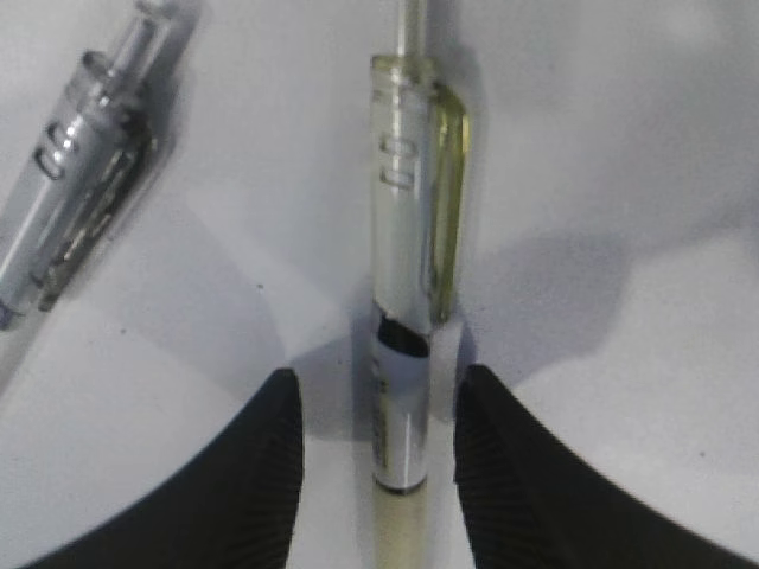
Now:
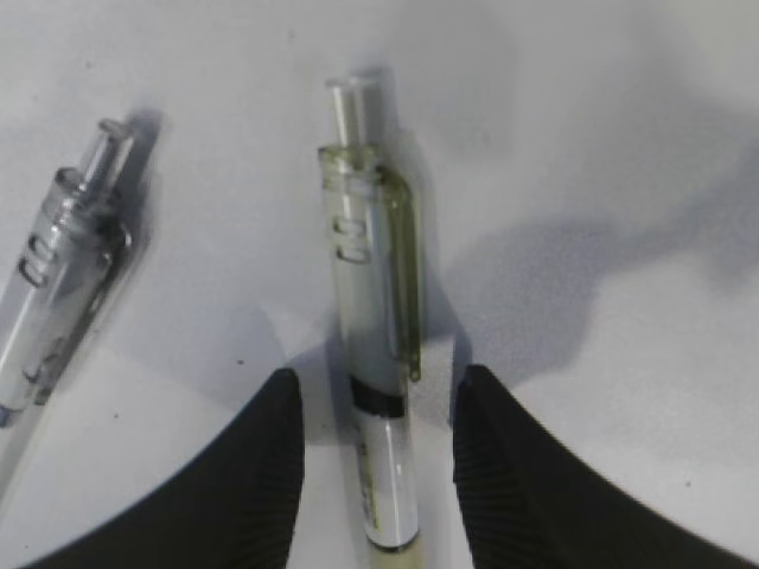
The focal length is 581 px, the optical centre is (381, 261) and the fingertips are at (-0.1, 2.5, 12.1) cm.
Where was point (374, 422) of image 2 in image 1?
[395, 362]
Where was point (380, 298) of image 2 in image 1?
[419, 230]
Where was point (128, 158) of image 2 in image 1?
[162, 47]
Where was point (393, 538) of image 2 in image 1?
[400, 480]
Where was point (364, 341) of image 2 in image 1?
[398, 275]
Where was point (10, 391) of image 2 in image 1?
[13, 293]
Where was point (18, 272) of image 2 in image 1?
[33, 162]
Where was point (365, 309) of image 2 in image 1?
[403, 239]
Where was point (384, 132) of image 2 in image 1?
[445, 45]
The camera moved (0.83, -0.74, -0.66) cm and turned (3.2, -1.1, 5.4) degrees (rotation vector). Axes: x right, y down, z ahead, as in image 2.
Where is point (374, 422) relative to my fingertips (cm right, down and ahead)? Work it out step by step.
Match in image 1: (395, 362)
Lens distortion: small
Corrected for the turn = (395, 362) rotated by (-3.2, 1.1, -5.4) degrees = (417, 394)
Disparity in x = 417 - 374 = 43 px
Pixels from centre = 417 - 381 = 36 px
Depth = (focal length * move right - pixels from centre * move ahead) / disparity = (581 * 0.83 - 36 * (-0.66)) / 43 = (482.23 - (-23.76)) / 43 = 505.99 / 43 = 11.8 cm
Right of the camera = (x - centre x) * depth / focal length = (374 - 381) * 11.8 / 581 = -0.1 cm
Down from the camera = (y - centre y) * depth / focal length = (422 - 261) * 11.8 / 581 = 3.3 cm
From the fingertips = (right, down, depth) - fingertips = (-0.1, 3.3, 11.8) - (-0.1, 2.5, 12.1) = (0.0, 0.8, -0.3) cm
Is that point where the fingertips would close? yes
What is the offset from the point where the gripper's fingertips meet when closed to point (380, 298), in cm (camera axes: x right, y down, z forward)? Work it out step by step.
Match in image 1: (419, 230)
Lens distortion: small
Corrected for the turn = (419, 230) rotated by (-3.2, 1.1, -5.4) degrees = (429, 258)
Disparity in x = 429 - 380 = 49 px
Pixels from centre = 429 - 381 = 48 px
Depth = (focal length * move right - pixels from centre * move ahead) / disparity = (581 * 0.83 - 48 * (-0.66)) / 49 = (482.23 - (-31.68)) / 49 = 513.91 / 49 = 10.5 cm
Right of the camera = (x - centre x) * depth / focal length = (380 - 381) * 10.5 / 581 = 0.0 cm
Down from the camera = (y - centre y) * depth / focal length = (298 - 261) * 10.5 / 581 = 0.7 cm
From the fingertips = (right, down, depth) - fingertips = (0.0, 0.7, 10.5) - (-0.1, 2.5, 12.1) = (0.1, -1.8, -1.6) cm
Is that point where the fingertips would close? no
